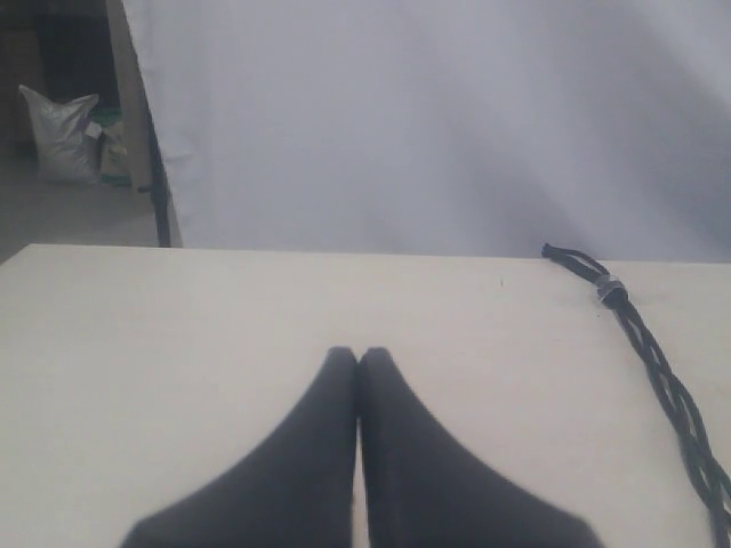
> I need to know: is the grey bag seen at <63, 130> over 1300 mm from the camera?
A) Yes B) No
A) Yes
> which of pixel <214, 220> and pixel <54, 380> does the camera see from farther away
A) pixel <54, 380> B) pixel <214, 220>
B) pixel <214, 220>
> Of the two, pixel <111, 113> and pixel <369, 72>, which one is farther back?
A) pixel <369, 72> B) pixel <111, 113>
B) pixel <111, 113>
> Say whether pixel <554, 26> is located less than 370 mm from the camera that shot this.
A) Yes B) No
B) No
> Estimate the camera's range to pixel <588, 371>.
A) 745 mm B) 1100 mm C) 505 mm D) 1624 mm
C) 505 mm
> The grey bag seen at <63, 130> and pixel <111, 113>: distance?
A) 260 mm B) 552 mm C) 122 mm
A) 260 mm
